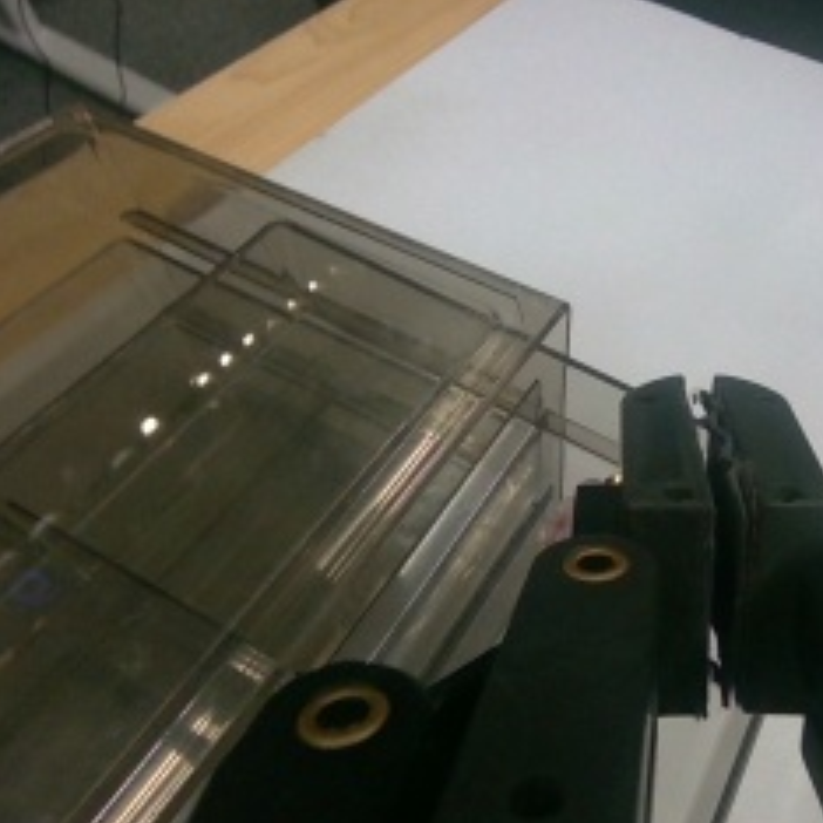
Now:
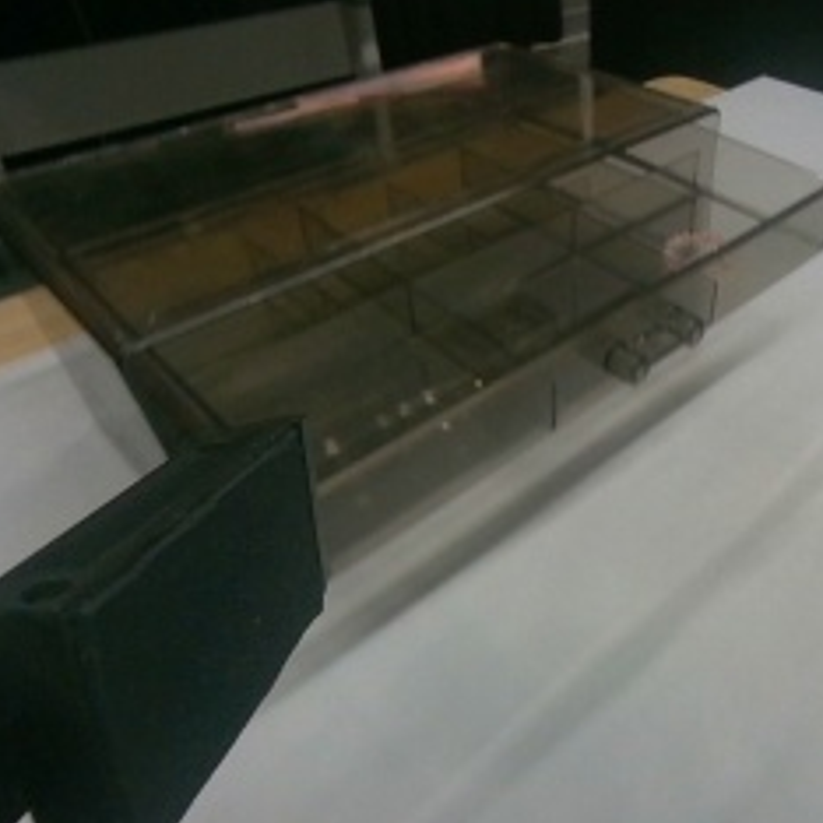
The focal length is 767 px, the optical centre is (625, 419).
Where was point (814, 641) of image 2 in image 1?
out of view
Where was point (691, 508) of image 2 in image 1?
out of view
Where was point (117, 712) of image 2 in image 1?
on the gripper
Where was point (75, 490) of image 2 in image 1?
out of view
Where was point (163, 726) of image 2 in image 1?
on the gripper
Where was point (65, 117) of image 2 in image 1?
out of view
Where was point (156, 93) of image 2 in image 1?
out of view
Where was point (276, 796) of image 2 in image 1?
out of view
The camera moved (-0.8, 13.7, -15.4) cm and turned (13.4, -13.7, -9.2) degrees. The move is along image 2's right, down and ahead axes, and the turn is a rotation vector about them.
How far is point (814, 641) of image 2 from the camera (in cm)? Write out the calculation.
In image 1: out of view, so can't triangulate
Depth ≈ 24.9 cm
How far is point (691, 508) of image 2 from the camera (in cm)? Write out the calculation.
In image 1: out of view, so can't triangulate
Depth ≈ 29.0 cm
